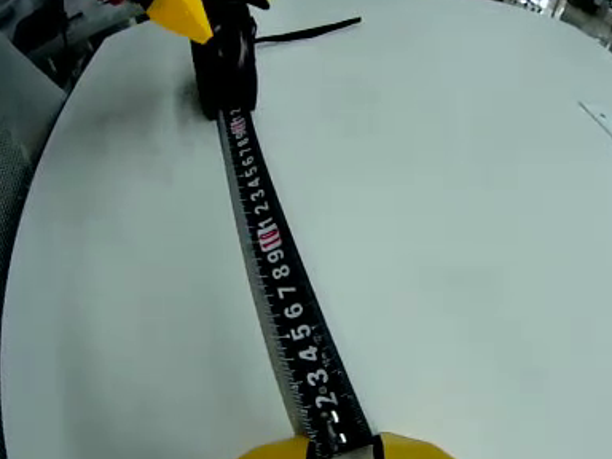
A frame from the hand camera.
Operator: In this picture, how far from the camera is pixel (117, 332)? In cm, please. Tell me briefly.
Robot: Roughly 14.6 cm.
Operator: In this picture, how far from the camera is the case at (222, 66)? In cm, please. Tell me briefly.
Robot: Roughly 21.3 cm.
Operator: In this picture, how far from the camera is pixel (494, 70)? In cm, please. Tell me briefly.
Robot: Roughly 30.5 cm.
